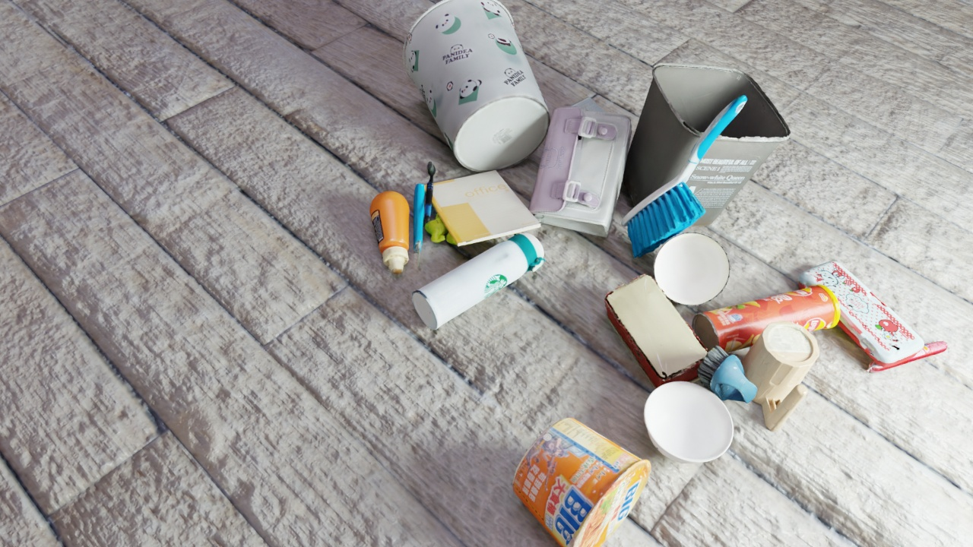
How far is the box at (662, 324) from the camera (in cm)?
103.0
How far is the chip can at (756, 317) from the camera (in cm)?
107.1
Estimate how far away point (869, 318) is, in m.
1.070
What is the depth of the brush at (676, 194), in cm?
106.6
